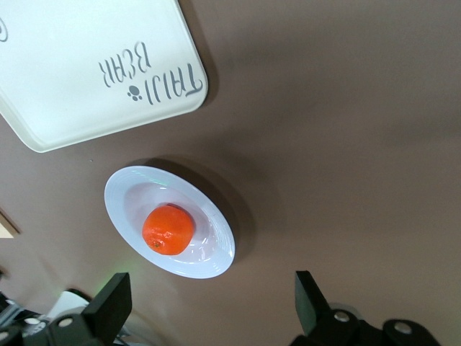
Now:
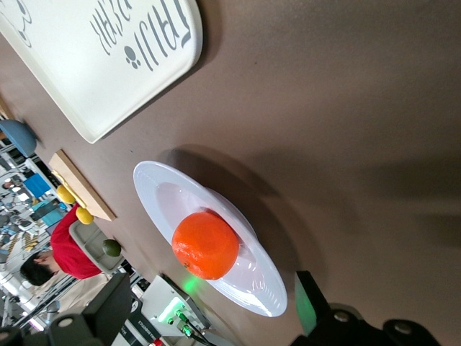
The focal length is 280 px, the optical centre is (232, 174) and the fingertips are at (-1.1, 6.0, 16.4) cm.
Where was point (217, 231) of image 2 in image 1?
[182, 217]
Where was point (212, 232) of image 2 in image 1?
[179, 218]
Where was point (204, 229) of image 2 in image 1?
[173, 216]
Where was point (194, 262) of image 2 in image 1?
[164, 240]
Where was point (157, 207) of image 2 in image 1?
[121, 206]
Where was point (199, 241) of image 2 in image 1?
[170, 225]
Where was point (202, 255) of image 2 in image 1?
[172, 234]
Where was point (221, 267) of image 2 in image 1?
[182, 244]
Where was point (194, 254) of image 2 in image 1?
[166, 234]
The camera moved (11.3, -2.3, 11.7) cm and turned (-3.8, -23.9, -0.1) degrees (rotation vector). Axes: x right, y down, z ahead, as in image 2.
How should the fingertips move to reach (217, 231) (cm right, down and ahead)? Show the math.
Match in image 1: (182, 217)
Lens distortion: small
Corrected for the turn = (182, 217) rotated by (3.8, 23.9, 0.1) degrees = (301, 198)
Parallax in x = 301 - 217 = 84 px
Pixels from centre = 301 - 232 = 69 px
Depth = (focal length * move right - pixels from centre * move ahead) / parallax = (280 * 11.3 - 69 * 11.7) / 84 = (3164 - 807.3) / 84 = 2356.7 / 84 = 28.1 cm
Right of the camera = (x - centre x) * depth / focal length = (217 - 232) * 28.1 / 280 = -1.5 cm
Down from the camera = (y - centre y) * depth / focal length = (231 - 174) * 28.1 / 280 = 5.7 cm
From the fingertips = (right, down, depth) - fingertips = (-1.5, 5.7, 28.1) - (-1.1, 6.0, 16.4) = (-0.4, -0.3, 11.7) cm
Between the fingers? no
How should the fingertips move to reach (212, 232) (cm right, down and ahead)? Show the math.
Match in image 1: (179, 218)
Lens distortion: small
Corrected for the turn = (179, 218) rotated by (3.8, 23.9, 0.1) degrees = (298, 199)
Parallax in x = 298 - 212 = 86 px
Pixels from centre = 298 - 232 = 66 px
Depth = (focal length * move right - pixels from centre * move ahead) / parallax = (280 * 11.3 - 66 * 11.7) / 86 = (3164 - 772.2) / 86 = 2391.8 / 86 = 27.8 cm
Right of the camera = (x - centre x) * depth / focal length = (212 - 232) * 27.8 / 280 = -2.0 cm
Down from the camera = (y - centre y) * depth / focal length = (232 - 174) * 27.8 / 280 = 5.8 cm
From the fingertips = (right, down, depth) - fingertips = (-2.0, 5.8, 27.8) - (-1.1, 6.0, 16.4) = (-0.9, -0.2, 11.4) cm
Between the fingers? no
